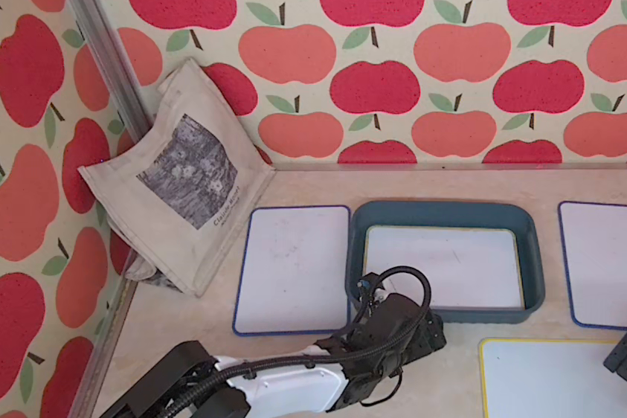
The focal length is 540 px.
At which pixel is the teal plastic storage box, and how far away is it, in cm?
(464, 214), 106.8 cm
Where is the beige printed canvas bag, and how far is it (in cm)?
(176, 201), 104.1 cm
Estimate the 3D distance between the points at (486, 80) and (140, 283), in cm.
78.3
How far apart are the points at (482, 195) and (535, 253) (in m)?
0.21
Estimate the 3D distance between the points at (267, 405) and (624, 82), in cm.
95.1
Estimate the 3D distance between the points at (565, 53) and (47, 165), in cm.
94.3
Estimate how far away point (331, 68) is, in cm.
108.6
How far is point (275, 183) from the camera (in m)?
1.21
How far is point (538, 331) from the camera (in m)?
0.98
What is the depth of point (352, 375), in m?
0.64
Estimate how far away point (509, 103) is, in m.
1.15
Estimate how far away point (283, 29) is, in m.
1.02
